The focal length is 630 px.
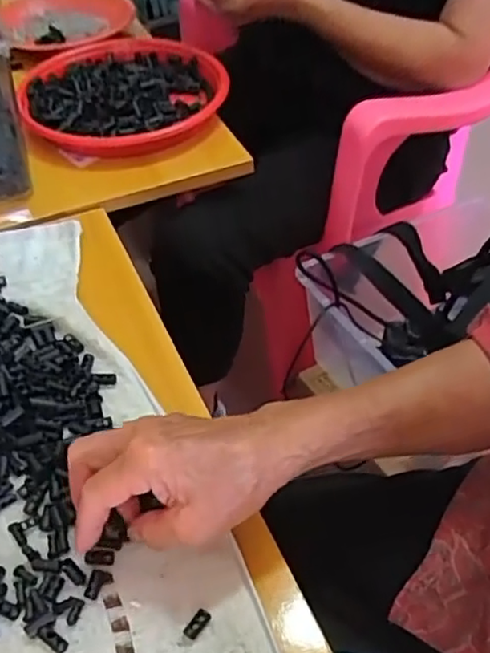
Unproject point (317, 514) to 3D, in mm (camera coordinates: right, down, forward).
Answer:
(56, 146, 461)

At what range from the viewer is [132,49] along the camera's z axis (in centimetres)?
88.8

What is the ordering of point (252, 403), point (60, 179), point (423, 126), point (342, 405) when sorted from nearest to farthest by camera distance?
1. point (342, 405)
2. point (60, 179)
3. point (423, 126)
4. point (252, 403)

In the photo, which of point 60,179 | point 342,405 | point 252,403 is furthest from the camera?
point 252,403

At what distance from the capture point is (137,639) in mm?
350

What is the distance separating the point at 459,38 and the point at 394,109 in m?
0.127

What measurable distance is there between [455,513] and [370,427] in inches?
5.58

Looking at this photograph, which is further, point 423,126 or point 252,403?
point 252,403

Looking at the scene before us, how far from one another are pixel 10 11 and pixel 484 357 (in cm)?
89.8

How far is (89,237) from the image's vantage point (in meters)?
0.665

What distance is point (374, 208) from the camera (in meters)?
0.950

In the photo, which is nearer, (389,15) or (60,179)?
(60,179)

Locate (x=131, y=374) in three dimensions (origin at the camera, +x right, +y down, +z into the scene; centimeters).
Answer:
(-9.1, 4.3, 50.2)

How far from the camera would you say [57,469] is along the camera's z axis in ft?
1.401

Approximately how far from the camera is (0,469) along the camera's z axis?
43.6 centimetres

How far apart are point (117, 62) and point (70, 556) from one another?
2.213 feet

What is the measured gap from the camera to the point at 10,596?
0.368 m

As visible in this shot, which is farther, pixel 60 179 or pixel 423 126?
pixel 423 126

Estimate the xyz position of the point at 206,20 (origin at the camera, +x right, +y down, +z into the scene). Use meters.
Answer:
(-0.060, -0.451, 1.100)

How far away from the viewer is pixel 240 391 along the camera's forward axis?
895 millimetres

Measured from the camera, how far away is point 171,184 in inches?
27.90

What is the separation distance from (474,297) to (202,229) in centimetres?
38.2

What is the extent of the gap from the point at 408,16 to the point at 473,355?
58.5cm
